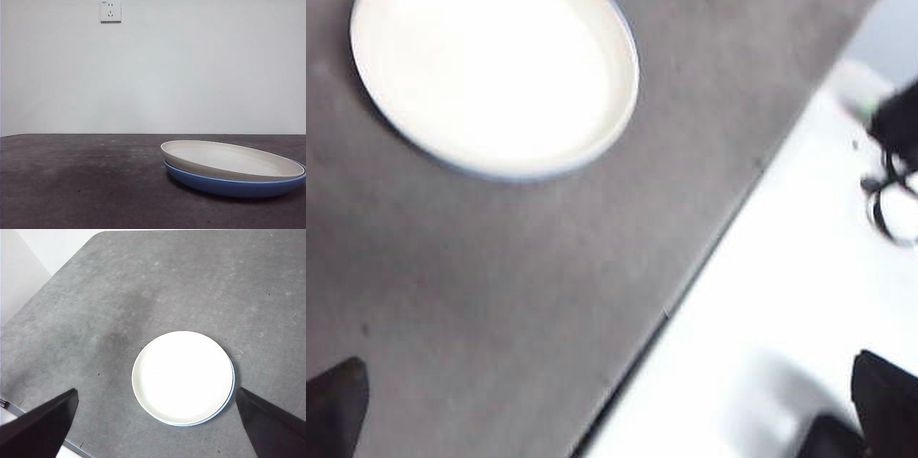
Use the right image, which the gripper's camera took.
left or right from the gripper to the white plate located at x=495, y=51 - Left
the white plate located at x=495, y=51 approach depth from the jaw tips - 40.5 cm
